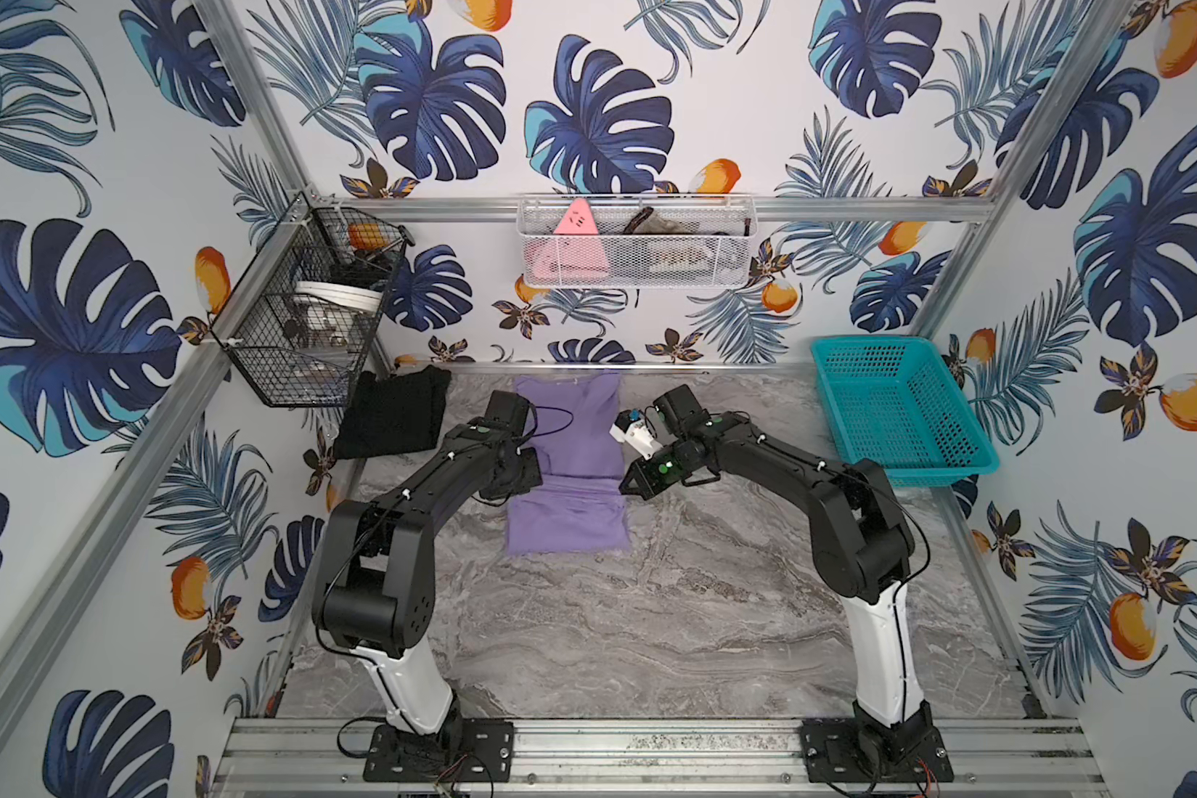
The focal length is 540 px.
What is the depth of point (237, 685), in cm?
80.3
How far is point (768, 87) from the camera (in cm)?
82.1
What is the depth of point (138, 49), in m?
0.63
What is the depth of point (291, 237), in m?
0.87
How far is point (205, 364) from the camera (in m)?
0.69
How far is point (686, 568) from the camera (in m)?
0.94
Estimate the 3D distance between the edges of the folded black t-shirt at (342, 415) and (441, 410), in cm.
19.6
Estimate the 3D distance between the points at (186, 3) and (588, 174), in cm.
56.9
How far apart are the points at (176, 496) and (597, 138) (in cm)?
78.3
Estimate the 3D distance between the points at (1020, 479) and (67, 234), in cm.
132.2
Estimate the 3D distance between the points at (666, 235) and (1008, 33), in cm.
54.9
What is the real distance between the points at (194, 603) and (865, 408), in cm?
122.0
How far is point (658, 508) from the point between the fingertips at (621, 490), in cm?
9.7
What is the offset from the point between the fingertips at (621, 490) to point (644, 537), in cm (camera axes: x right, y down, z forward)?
4.1, 8.7, 1.8
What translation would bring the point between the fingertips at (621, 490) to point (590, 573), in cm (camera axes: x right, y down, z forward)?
-5.4, 14.1, -2.8
